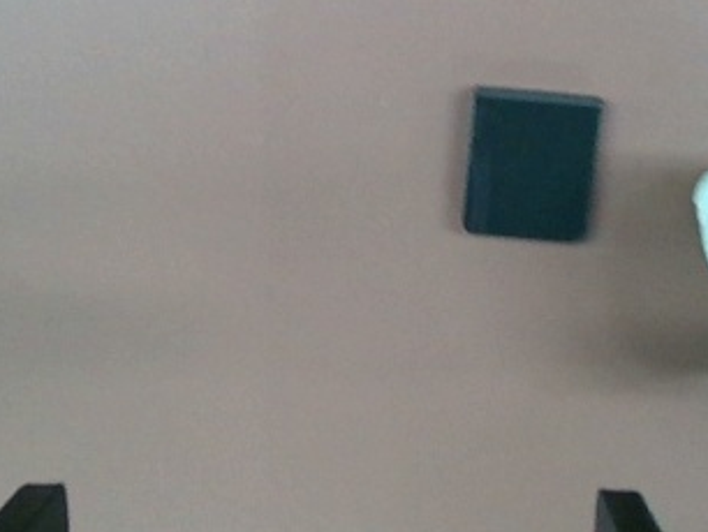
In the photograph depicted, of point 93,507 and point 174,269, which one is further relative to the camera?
point 93,507

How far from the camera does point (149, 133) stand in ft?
1.75

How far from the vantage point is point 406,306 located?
541mm

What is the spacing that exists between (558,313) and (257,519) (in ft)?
0.77

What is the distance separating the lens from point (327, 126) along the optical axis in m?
0.52

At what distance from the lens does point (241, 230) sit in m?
0.54

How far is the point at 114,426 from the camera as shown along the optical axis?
590mm

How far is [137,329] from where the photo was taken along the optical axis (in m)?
0.57

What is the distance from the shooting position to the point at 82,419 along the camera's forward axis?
59.2cm

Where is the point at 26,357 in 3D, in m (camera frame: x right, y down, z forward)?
(-0.207, 0.057, 0.584)

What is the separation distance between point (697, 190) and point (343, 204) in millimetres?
203

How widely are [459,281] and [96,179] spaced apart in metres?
0.23

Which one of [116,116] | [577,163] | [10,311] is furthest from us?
[10,311]

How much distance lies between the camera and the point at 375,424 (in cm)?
56.5

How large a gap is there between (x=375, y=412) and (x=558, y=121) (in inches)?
8.28

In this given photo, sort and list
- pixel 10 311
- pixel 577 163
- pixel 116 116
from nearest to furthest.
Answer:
pixel 577 163, pixel 116 116, pixel 10 311

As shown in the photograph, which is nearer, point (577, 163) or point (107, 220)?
point (577, 163)

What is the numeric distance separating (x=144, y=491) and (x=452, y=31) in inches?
13.88

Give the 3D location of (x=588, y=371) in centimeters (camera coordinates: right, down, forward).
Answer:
(14.1, 6.2, 53.6)

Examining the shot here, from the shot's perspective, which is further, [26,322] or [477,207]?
[26,322]

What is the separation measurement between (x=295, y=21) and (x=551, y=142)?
161 millimetres

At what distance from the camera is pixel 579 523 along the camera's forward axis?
1.854 feet

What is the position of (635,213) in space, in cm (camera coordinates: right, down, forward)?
(16.1, -3.0, 50.6)
